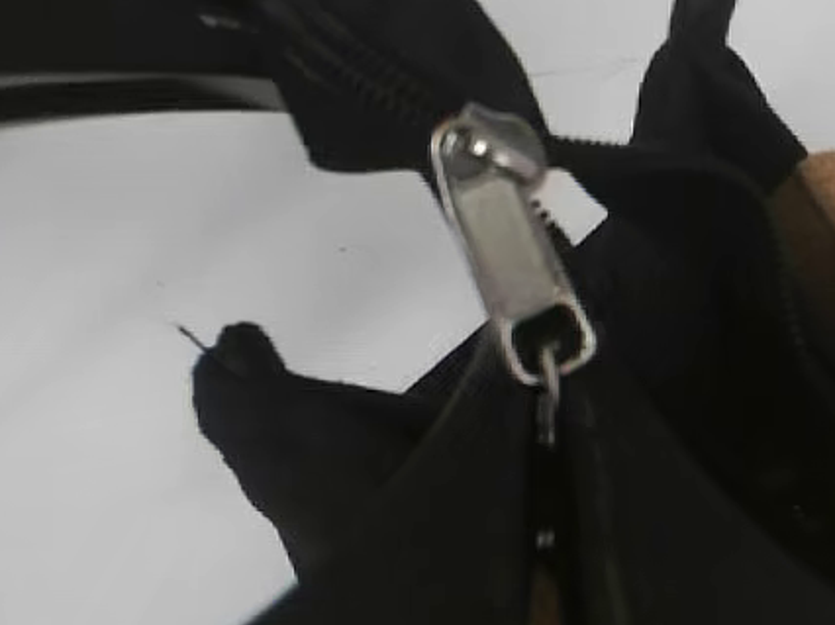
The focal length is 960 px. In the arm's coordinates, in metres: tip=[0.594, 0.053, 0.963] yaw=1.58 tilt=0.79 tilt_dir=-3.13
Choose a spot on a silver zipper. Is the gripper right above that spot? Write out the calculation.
Silver zipper: at (510, 257)
Going straight down, the gripper lands at: (546, 500)
Error right in the image ~ -0.004 m
Error up in the image ~ 0.014 m
Image right, in the arm's axes = (cos(yaw), sin(yaw)) = (cos(1.58), sin(1.58)) = (-0.009, 1.000)
Image up, in the arm's axes = (-sin(yaw), cos(yaw)) = (-1.000, -0.009)
Move = error right * image right + error up * image up = -0.004 * (-0.009, 1.000) + 0.014 * (-1.000, -0.009) = (-0.014, -0.004) m
Goal = tip + move = (0.594, 0.053) + (-0.014, -0.004) = (0.580, 0.049) m
Distance to move = sqrt((-0.014)**2 + (-0.004)**2) = 0.015 m
Lined up (within 0.02 m)? 0.015 < 0.02, so yes
